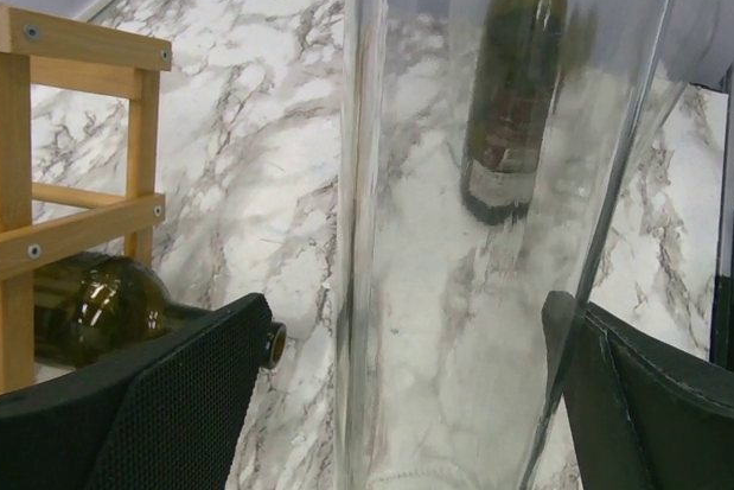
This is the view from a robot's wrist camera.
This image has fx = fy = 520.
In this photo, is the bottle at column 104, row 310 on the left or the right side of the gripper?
Left
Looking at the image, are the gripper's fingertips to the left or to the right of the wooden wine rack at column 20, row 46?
Right
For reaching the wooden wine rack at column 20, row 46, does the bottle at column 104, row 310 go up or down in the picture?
Up
